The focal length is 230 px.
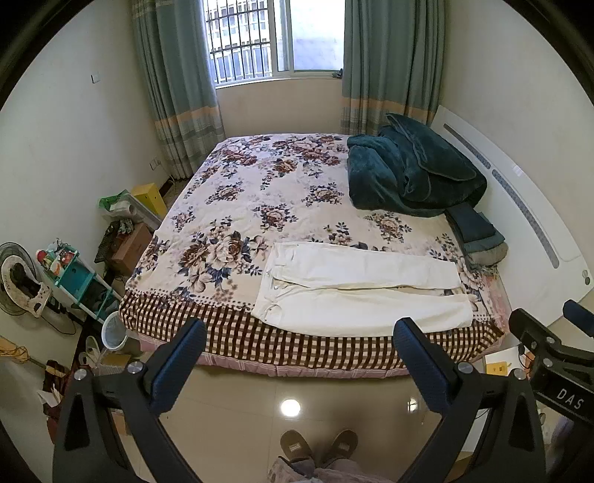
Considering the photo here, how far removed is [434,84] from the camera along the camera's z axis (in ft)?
4.350

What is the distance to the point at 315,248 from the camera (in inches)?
38.38

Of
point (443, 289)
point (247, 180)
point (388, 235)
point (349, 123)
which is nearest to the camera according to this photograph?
point (443, 289)

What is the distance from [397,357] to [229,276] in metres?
0.706

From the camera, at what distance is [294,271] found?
2.944 ft

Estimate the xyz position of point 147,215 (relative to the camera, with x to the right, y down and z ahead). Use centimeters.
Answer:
(-127.5, -29.9, 160.2)

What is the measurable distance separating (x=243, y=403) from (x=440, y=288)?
42.64 inches

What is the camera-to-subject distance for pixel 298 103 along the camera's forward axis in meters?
1.752

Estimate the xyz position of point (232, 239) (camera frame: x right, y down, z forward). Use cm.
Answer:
(-30.9, -5.4, 102.8)

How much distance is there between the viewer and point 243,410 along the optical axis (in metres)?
0.929

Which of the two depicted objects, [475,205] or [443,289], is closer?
[443,289]

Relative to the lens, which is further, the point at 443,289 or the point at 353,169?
the point at 353,169

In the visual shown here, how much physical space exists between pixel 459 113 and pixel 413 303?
4.934 ft

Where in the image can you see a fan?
(19, 275)

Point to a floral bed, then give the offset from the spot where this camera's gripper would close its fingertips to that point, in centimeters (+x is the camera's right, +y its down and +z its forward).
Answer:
[237,208], offset (-32.8, -26.2, 104.3)

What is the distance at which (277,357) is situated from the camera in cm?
70.3

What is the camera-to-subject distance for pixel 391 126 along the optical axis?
133.7 centimetres

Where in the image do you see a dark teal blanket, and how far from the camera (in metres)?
(412,175), 1.005 metres

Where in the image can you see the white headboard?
(526,211)

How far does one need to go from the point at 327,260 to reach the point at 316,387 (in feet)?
2.166

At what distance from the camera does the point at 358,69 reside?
137.4 centimetres
